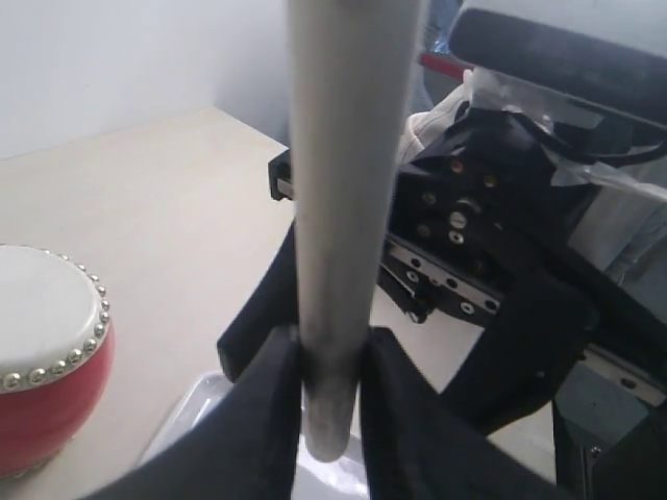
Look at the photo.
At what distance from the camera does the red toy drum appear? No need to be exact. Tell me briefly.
Around 0.31 meters.
